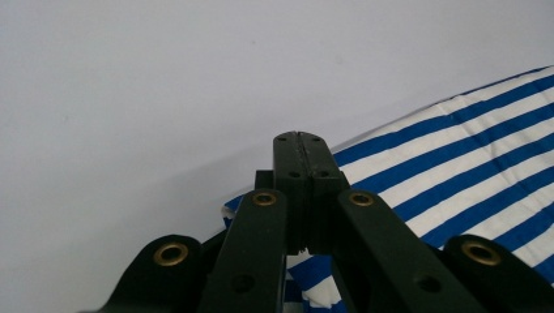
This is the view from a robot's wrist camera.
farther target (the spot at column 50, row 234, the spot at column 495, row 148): The spot at column 495, row 148
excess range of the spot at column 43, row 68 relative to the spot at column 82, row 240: 3.4 cm
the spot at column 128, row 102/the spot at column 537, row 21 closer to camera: The spot at column 128, row 102
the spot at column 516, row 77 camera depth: 23.8 cm
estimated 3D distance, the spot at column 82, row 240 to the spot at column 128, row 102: 7.4 cm
